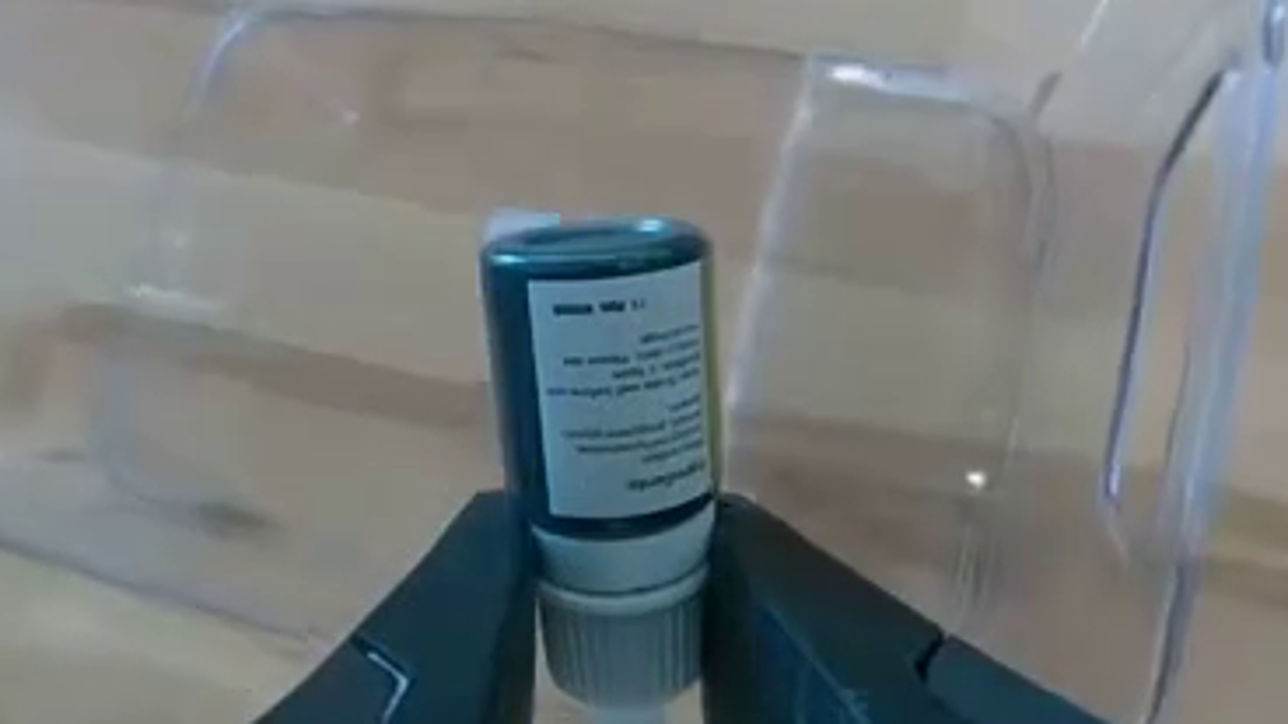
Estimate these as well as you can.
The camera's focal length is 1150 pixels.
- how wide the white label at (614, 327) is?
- 1.4cm
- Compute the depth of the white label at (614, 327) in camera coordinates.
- 8.9cm
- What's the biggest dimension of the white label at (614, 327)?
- 2.0cm
